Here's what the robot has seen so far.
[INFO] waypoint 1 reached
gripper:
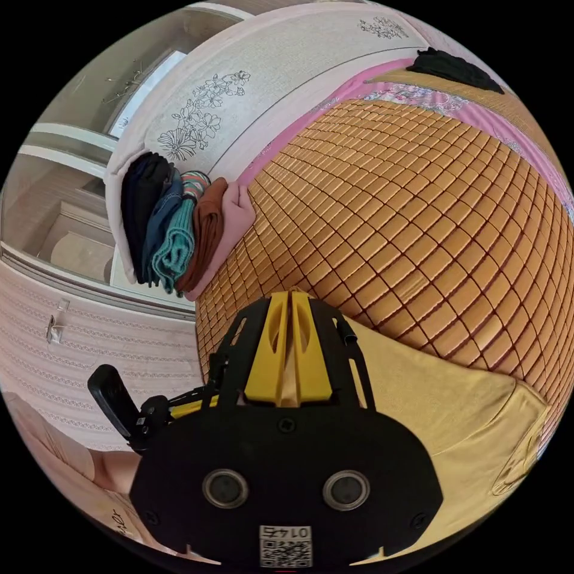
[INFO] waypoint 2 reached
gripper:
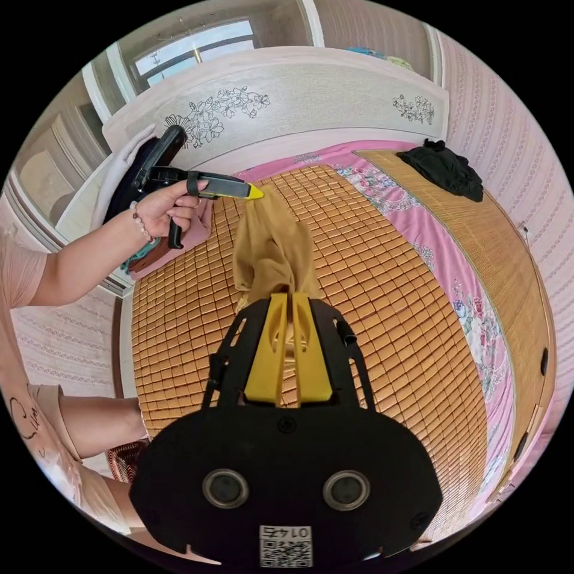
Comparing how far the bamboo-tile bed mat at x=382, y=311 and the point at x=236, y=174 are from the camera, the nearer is the bamboo-tile bed mat at x=382, y=311.
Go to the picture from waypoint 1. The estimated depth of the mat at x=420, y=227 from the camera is 15.5 cm.
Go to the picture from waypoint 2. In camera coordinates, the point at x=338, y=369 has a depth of 6.5 cm.
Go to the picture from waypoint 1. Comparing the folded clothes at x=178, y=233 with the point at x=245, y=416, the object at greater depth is the folded clothes at x=178, y=233.
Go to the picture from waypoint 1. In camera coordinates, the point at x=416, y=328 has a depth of 13.7 cm.
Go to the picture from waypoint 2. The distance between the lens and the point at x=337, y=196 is 46.1 cm.
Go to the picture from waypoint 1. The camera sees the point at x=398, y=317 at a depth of 15.2 cm.
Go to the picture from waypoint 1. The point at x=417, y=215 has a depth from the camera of 16.1 cm.
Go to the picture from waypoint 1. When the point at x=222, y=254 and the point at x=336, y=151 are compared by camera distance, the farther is the point at x=222, y=254.
